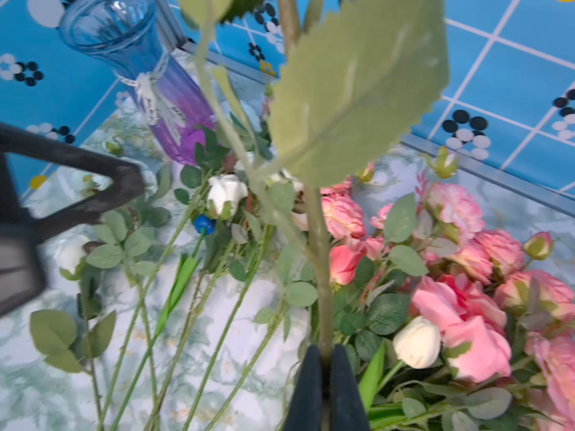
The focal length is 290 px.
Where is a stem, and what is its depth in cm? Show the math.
Pixel: (392, 372)
Edges: (376, 389), (402, 361)
Size in the image = sqrt((402 - 376)^2 + (389 - 361)^2) = 38 px
Physical size ≈ 3.8 cm
Distance = focal length * physical size / size in the image = 290 * 3.8 / 38 = 29.0 cm
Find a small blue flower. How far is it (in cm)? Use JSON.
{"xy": [206, 225], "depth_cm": 41.1}
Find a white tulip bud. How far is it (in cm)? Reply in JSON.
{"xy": [418, 338], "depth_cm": 26.7}
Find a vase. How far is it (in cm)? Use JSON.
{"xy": [108, 27], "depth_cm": 32.5}
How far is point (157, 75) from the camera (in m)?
0.34
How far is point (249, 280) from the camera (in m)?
0.37
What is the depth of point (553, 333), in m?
0.28
